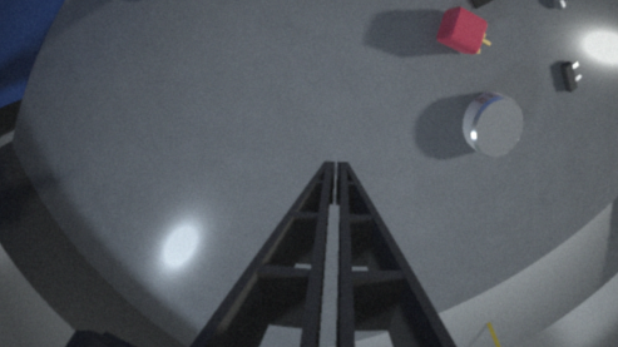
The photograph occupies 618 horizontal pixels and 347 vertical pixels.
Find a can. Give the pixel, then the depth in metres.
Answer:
[493,124], 0.264 metres

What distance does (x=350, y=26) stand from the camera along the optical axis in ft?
0.873

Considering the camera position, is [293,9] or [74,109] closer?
[293,9]

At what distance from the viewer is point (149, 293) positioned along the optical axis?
0.568m

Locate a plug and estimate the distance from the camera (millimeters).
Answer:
(569, 75), 230 millimeters

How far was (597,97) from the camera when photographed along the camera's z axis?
0.242 metres

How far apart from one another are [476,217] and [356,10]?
362 millimetres

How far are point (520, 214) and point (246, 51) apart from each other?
514 millimetres

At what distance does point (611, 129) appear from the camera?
259 millimetres

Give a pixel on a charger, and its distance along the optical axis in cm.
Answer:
[463, 30], 21.4 cm

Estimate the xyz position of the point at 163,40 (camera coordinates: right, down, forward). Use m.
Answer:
(-0.202, -0.174, 0.288)

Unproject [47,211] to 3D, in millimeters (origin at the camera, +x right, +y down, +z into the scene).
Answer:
(-766, 125, 493)

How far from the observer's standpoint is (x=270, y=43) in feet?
0.929

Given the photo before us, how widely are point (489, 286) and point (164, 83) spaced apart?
2.364 feet

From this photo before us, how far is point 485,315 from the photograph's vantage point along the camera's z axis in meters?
1.952

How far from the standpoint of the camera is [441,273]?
43.3 centimetres

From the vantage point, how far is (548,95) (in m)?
0.263

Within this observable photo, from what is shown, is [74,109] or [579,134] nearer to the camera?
[579,134]

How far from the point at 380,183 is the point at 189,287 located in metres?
0.472
